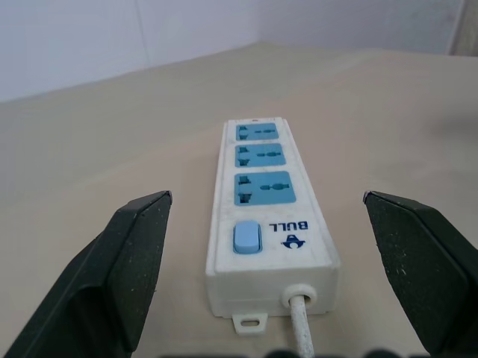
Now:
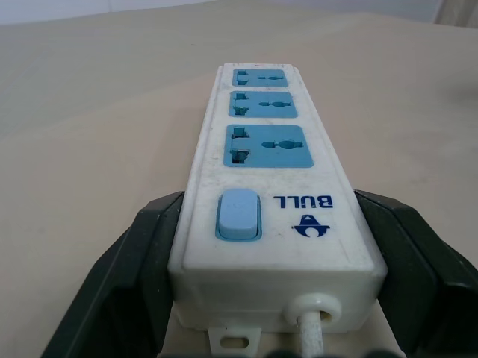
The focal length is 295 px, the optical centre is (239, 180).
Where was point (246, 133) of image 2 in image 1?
[248, 179]
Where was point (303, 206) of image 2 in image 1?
[288, 229]
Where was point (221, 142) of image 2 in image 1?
[231, 188]
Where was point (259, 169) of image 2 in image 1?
[258, 205]
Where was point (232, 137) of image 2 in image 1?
[239, 183]
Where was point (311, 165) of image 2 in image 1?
[295, 200]
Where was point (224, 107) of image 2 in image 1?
[231, 160]
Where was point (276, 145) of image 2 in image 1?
[270, 187]
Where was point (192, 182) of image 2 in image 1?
[214, 218]
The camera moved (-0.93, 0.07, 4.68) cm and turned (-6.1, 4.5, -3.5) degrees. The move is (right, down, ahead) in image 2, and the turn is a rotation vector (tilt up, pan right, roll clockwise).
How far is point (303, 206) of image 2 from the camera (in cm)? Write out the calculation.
Match in image 1: (288, 229)
Lens distortion: small
Without the rotation = (288, 229) rotated by (6.1, -4.5, 3.5) degrees = (262, 199)
Shift in x = 262 - 303 = -41 px
Pixels from centre = 262 - 239 = 23 px
Depth = (focal length * move right - pixels from centre * move ahead) / shift = (295 * (-0.93) - 23 * 4.68) / (-41) = (-274.35 - 107.64) / (-41) = -381.99 / (-41) = 9.3 cm
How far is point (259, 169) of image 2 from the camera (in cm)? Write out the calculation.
Match in image 1: (258, 205)
Lens distortion: small
Without the rotation = (258, 205) rotated by (6.1, -4.5, 3.5) degrees = (234, 174)
Shift in x = 234 - 259 = -25 px
Pixels from centre = 234 - 239 = -5 px
Depth = (focal length * move right - pixels from centre * move ahead) / shift = (295 * (-0.93) - (-5) * 4.68) / (-25) = (-274.35 - (-23.4)) / (-25) = -250.95 / (-25) = 10.0 cm
